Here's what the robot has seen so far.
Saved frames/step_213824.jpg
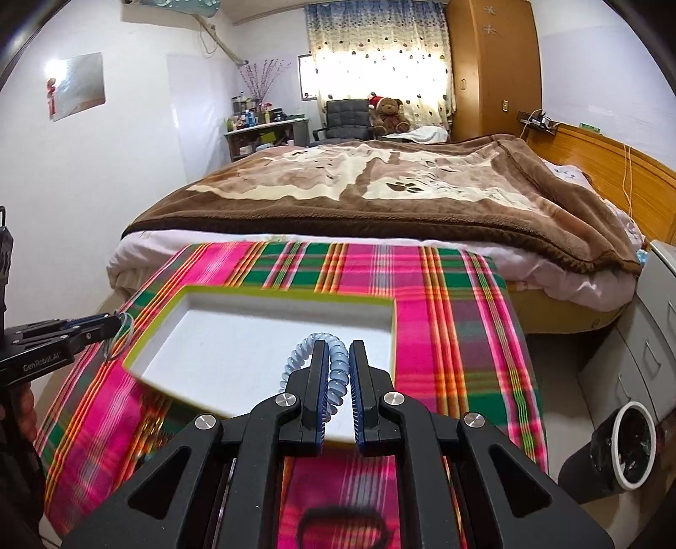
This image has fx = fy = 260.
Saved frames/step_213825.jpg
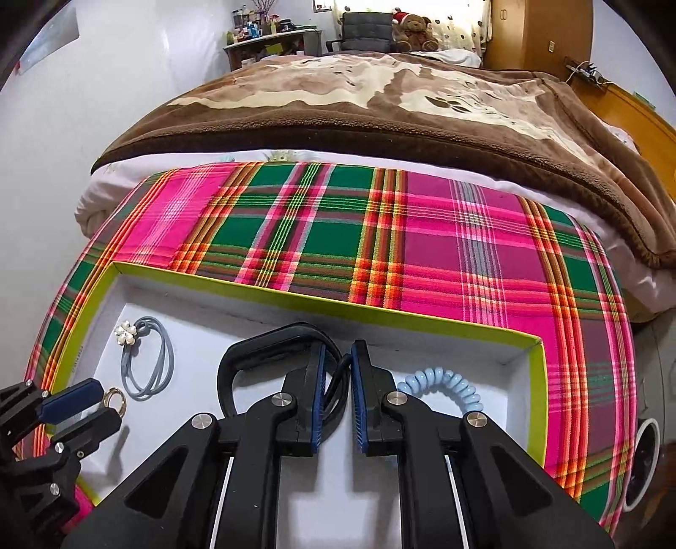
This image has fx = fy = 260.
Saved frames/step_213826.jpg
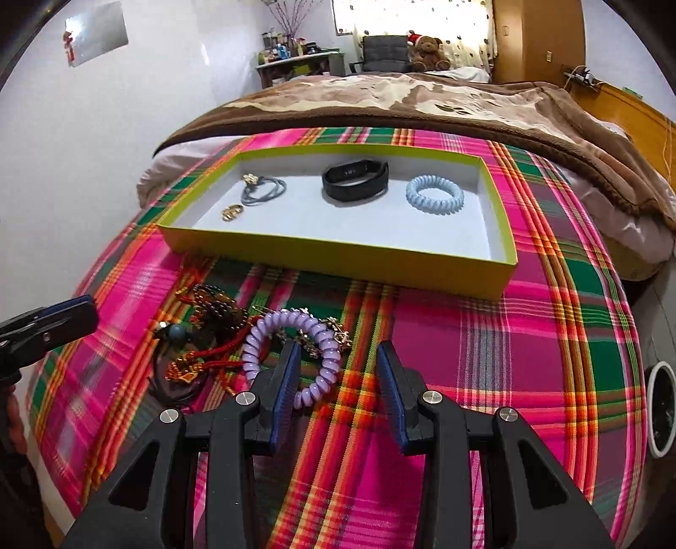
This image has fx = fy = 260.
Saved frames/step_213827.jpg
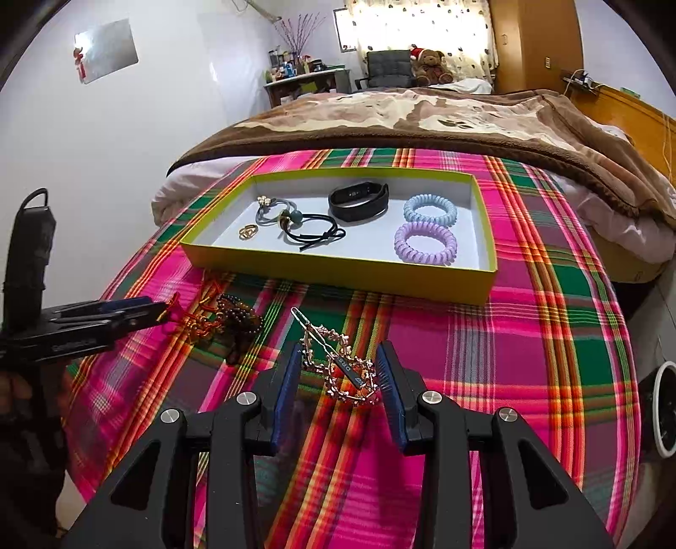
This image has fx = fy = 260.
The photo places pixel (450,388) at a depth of 0.130 metres.
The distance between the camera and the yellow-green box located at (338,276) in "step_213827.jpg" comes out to 0.185 metres.
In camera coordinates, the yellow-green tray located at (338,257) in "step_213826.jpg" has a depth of 0.152 metres.
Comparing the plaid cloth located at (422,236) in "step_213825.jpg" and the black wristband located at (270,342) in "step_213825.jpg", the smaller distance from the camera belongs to the black wristband.
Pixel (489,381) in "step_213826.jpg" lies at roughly 0.113 metres from the camera.
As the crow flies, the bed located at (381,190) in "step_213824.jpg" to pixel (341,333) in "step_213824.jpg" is 0.670 metres.
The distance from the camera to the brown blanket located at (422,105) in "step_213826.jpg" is 0.694 metres.
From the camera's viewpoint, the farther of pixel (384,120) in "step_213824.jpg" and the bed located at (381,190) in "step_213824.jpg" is pixel (384,120) in "step_213824.jpg".
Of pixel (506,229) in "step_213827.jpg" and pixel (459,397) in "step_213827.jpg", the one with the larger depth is pixel (506,229) in "step_213827.jpg".
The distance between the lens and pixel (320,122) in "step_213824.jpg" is 2.279 metres.
